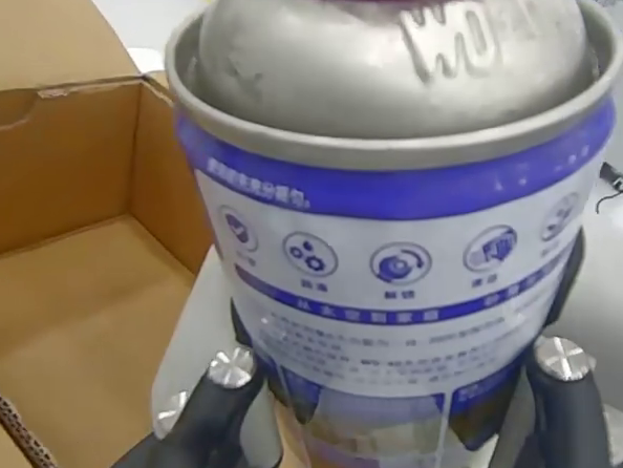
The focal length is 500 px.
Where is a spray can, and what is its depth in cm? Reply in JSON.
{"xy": [398, 113], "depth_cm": 5.8}
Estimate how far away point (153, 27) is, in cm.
250.6
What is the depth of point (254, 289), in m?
0.079
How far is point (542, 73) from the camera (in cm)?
6.1
